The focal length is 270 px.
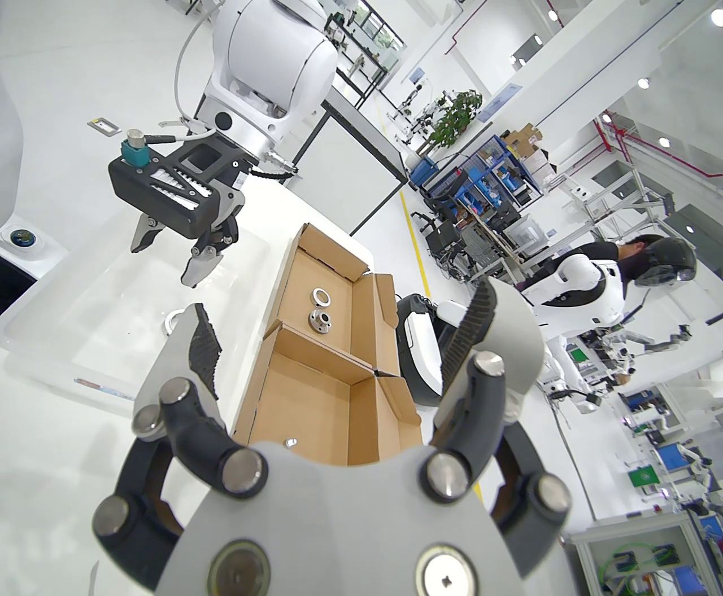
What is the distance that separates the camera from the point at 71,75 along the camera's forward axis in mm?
1484

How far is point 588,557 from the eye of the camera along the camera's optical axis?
1.836m

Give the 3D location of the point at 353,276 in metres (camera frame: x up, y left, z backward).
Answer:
(0.028, -0.009, -0.770)

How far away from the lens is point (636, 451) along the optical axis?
420.5 cm

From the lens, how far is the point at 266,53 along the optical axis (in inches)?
9.03

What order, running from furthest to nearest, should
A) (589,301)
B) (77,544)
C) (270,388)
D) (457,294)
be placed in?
1. (457,294)
2. (589,301)
3. (270,388)
4. (77,544)

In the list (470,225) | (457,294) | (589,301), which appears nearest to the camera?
(589,301)

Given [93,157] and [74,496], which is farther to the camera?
[93,157]

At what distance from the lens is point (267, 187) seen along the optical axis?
779 mm

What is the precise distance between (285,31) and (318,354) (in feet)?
1.404

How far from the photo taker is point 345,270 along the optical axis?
757 millimetres

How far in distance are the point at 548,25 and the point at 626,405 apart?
7306 mm

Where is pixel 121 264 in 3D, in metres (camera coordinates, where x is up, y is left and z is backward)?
(0.031, 0.328, -0.388)

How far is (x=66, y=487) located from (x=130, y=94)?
2.383 meters

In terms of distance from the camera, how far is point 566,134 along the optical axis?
4.252 m

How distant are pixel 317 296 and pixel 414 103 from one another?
23.160ft

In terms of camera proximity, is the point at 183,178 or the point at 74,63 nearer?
the point at 183,178

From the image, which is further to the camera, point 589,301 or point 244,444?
point 589,301

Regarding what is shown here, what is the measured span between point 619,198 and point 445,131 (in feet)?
9.816

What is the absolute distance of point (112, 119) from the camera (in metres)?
1.486

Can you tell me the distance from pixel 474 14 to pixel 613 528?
26.771 feet

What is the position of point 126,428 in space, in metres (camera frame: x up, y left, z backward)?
(-0.157, 0.245, -0.293)

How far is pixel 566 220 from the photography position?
4767mm
